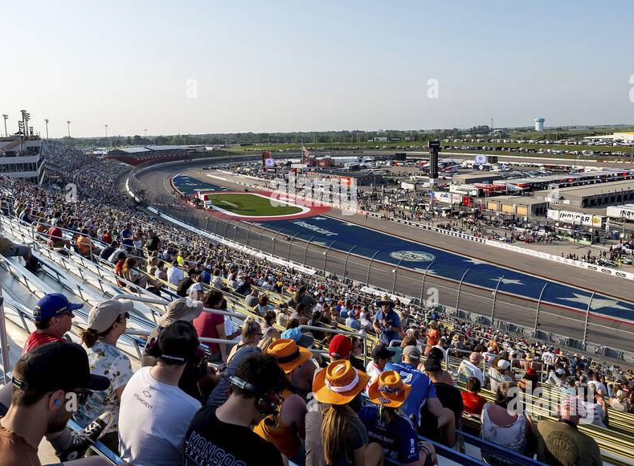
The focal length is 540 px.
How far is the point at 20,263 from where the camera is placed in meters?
8.94

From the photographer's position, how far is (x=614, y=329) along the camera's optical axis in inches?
854

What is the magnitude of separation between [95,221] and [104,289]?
14.0 meters

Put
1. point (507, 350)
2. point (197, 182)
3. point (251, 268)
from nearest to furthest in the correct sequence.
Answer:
point (507, 350)
point (251, 268)
point (197, 182)

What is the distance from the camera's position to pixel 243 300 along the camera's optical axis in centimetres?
1267

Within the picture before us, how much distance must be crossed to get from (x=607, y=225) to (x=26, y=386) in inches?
1774

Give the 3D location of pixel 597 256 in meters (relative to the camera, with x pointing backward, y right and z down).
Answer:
(-32.06, 16.60, 1.40)

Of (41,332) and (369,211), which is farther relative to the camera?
(369,211)

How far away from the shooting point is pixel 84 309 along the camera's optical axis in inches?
290

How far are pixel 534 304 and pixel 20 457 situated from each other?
25.6m

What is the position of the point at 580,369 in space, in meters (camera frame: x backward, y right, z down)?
(-14.76, 7.18, 3.71)

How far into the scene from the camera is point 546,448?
4.32 meters

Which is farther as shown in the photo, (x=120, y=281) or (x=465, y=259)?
(x=465, y=259)

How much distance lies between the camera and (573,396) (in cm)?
872

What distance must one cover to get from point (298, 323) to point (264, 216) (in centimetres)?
4305

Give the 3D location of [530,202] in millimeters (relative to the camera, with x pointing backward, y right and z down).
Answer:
(-44050, 17402, -2454)

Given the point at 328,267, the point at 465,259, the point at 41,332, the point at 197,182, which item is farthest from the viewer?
the point at 197,182

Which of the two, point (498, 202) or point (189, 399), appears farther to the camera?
point (498, 202)

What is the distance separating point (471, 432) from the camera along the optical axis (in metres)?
4.93

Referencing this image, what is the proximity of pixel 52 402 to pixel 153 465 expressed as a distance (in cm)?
101

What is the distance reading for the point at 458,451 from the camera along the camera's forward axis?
13.9ft

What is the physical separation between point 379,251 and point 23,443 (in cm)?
3445

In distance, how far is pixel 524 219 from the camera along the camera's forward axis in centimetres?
4267
